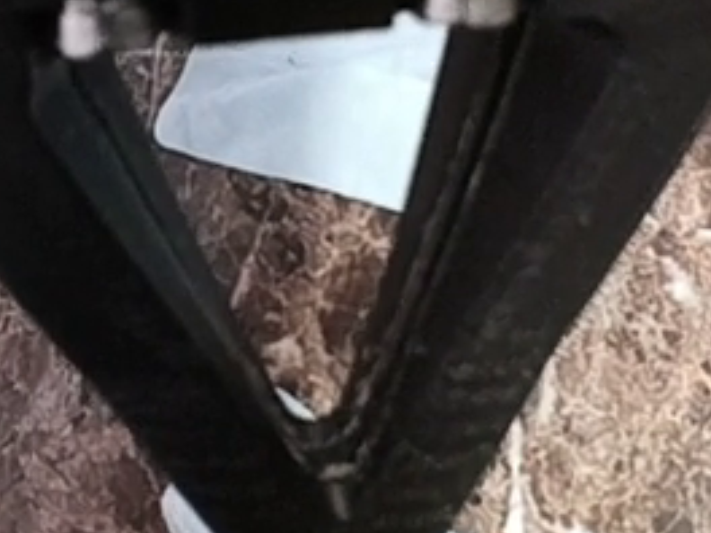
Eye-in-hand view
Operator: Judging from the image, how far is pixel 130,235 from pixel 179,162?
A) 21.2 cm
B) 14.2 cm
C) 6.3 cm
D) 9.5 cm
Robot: A
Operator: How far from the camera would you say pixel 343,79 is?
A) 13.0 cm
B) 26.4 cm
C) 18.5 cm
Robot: B
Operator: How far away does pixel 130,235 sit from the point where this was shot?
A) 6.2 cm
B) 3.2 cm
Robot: A
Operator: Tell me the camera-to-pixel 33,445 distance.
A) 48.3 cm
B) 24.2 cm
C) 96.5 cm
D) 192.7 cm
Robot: B
